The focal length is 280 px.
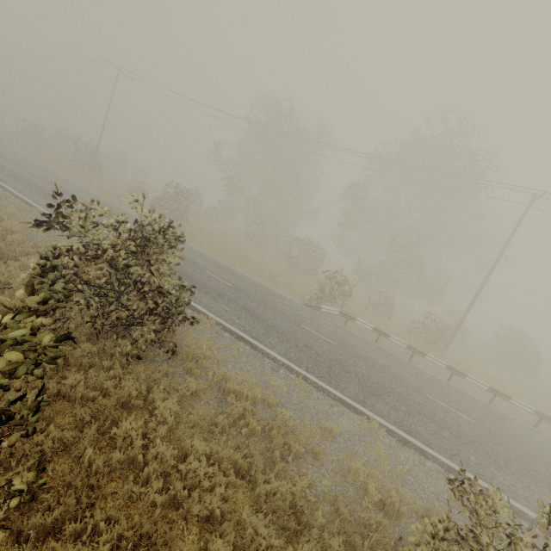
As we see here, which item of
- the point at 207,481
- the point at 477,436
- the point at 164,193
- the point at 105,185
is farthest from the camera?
the point at 105,185

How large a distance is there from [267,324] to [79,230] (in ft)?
24.9

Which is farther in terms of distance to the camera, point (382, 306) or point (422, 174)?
point (422, 174)

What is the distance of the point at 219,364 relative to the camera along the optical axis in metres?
8.00

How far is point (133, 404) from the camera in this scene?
570 centimetres

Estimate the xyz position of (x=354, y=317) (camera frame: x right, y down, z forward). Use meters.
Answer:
(4.54, 2.40, 15.87)

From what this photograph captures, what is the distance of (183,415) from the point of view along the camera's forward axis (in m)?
6.02

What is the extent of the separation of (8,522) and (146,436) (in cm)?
174

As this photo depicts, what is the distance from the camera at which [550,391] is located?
808 inches

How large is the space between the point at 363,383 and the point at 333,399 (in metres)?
1.96

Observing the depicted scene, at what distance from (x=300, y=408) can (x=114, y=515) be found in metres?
4.81

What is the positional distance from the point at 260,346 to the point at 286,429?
3.66m

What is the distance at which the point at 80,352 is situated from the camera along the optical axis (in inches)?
236

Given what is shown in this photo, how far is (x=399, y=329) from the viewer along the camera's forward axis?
2077 cm

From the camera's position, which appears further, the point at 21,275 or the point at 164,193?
the point at 164,193

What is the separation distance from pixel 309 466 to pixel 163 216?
22.2 feet

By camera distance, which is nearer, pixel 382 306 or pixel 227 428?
pixel 227 428

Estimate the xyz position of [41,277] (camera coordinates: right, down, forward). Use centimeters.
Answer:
(-438, 4, 516)

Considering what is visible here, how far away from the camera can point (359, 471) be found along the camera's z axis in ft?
19.2

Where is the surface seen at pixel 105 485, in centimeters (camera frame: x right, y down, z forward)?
(-263, 326, 427)

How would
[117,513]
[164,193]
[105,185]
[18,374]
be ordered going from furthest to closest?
[105,185], [164,193], [117,513], [18,374]
